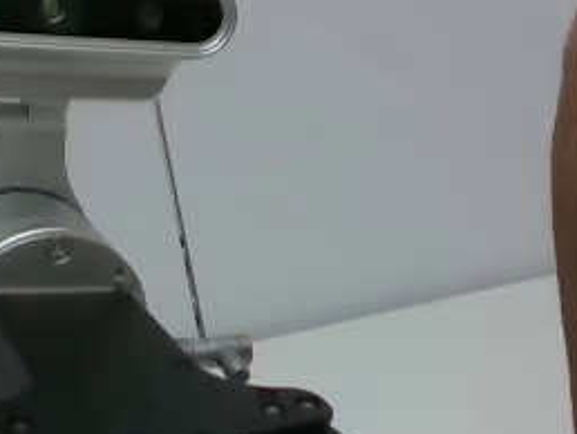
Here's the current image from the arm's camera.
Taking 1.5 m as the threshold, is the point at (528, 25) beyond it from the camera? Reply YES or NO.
NO
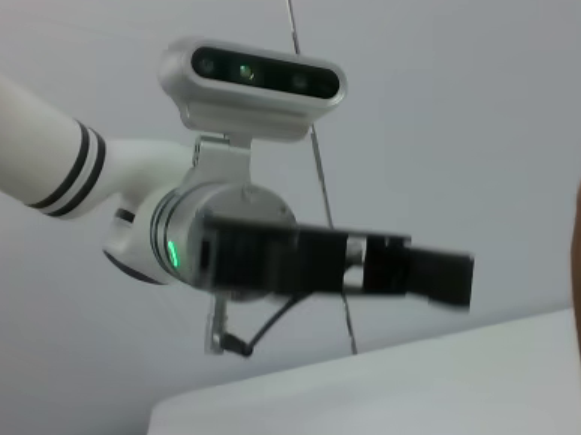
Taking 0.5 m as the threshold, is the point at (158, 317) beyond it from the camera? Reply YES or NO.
YES
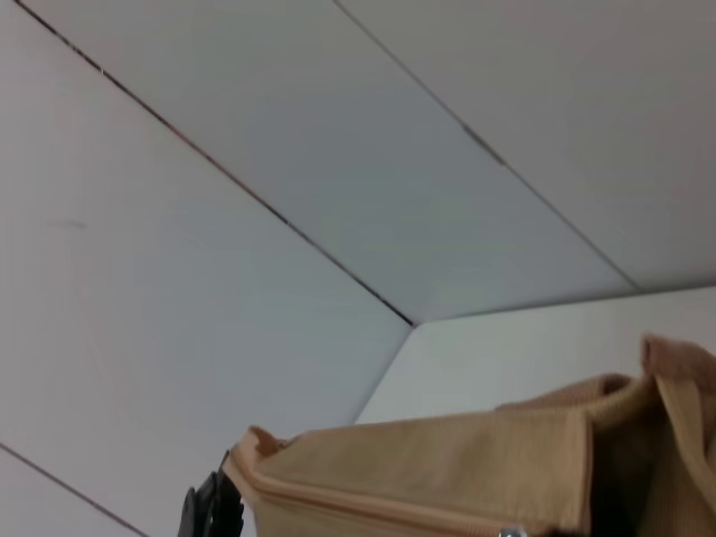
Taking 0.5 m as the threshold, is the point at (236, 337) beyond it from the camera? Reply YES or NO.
YES
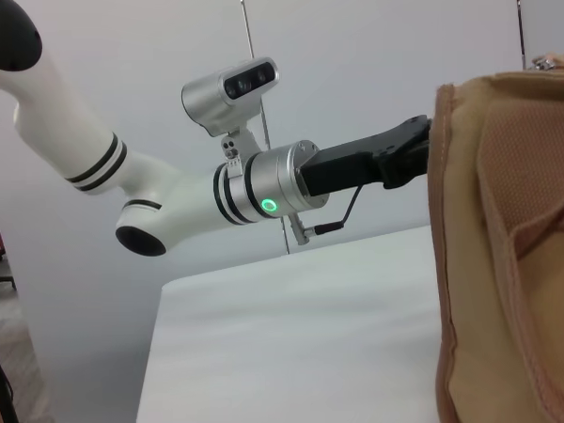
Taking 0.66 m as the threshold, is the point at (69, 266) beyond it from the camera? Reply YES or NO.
YES
